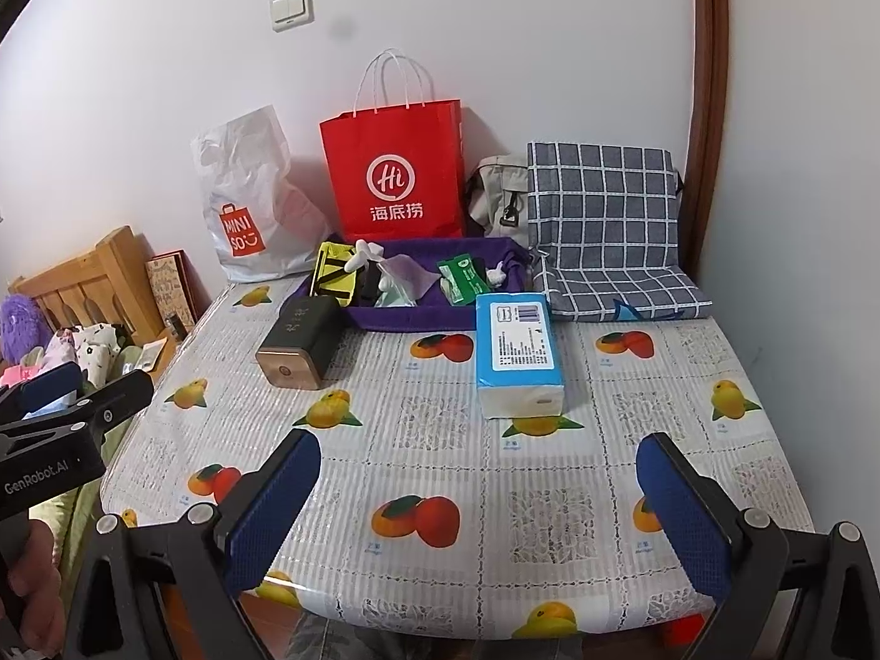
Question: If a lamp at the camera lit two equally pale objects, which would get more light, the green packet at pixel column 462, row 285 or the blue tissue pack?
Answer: The blue tissue pack

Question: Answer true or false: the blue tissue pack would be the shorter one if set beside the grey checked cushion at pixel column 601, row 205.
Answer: True

